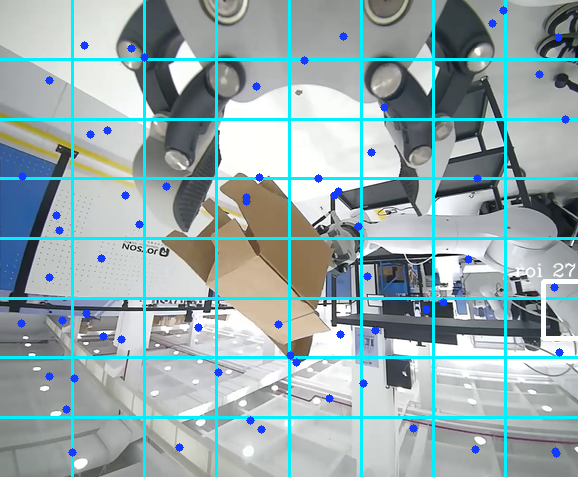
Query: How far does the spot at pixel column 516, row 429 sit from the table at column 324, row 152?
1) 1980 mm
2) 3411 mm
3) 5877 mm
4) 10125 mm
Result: 3)
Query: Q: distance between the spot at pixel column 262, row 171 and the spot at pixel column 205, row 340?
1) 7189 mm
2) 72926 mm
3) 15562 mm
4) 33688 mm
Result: 1)
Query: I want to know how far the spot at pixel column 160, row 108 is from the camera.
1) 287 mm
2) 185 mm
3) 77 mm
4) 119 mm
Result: 3)
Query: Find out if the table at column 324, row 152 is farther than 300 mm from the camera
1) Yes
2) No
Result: 1)
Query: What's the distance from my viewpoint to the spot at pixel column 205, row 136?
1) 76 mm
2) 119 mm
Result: 1)
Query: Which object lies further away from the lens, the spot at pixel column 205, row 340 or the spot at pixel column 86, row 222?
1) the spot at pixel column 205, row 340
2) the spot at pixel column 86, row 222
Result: 1)
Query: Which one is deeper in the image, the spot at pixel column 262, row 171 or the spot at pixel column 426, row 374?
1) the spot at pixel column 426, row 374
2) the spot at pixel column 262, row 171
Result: 1)
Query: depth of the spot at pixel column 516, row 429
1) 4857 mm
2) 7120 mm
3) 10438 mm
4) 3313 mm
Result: 4)
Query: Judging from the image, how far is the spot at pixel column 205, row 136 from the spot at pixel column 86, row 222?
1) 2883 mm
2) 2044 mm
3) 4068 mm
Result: 2)
